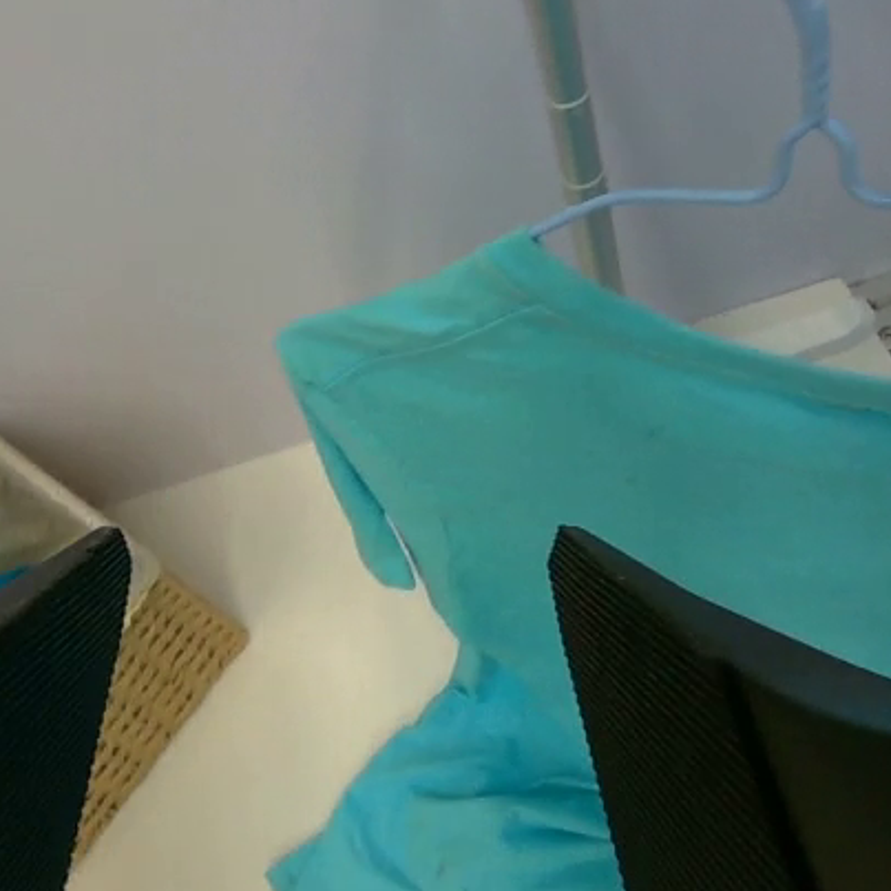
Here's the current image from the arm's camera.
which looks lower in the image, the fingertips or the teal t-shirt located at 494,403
the fingertips

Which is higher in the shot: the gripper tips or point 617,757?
the gripper tips

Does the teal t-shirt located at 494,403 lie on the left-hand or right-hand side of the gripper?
right

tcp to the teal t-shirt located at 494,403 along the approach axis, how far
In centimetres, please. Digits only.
15.1

